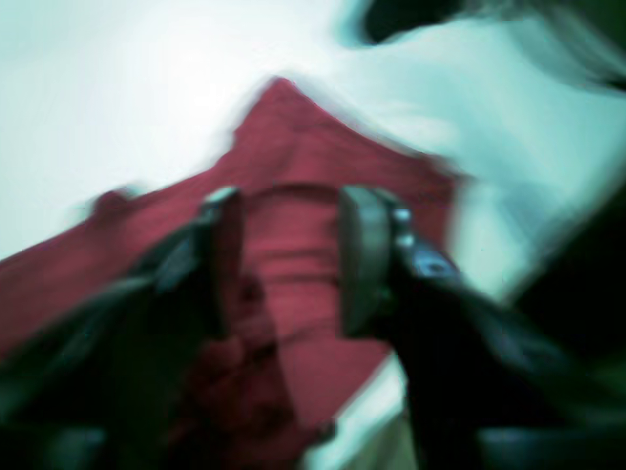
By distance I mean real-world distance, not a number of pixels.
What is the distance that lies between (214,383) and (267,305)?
54 millimetres

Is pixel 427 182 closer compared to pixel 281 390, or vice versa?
pixel 281 390

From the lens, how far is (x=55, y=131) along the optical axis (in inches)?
9.92

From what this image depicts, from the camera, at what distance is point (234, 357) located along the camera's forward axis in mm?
204

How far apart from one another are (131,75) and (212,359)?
24.5 cm

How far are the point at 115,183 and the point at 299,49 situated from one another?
0.752 ft

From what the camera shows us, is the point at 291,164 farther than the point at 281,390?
Yes

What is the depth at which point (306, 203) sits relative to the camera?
0.896 ft

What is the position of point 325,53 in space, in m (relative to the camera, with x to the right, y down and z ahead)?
(0.012, -0.188, 0.369)

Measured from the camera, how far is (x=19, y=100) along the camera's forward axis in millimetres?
255

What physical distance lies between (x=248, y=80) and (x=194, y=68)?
0.05 m

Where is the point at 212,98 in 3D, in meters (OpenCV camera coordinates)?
(-0.087, -0.118, 0.306)

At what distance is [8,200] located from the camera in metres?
0.22

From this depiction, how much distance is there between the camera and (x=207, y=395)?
0.19 m

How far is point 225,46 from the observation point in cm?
33.8

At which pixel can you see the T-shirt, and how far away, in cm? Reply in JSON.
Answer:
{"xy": [293, 150], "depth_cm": 29.4}

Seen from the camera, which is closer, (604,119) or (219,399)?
(219,399)

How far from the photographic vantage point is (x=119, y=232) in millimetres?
219
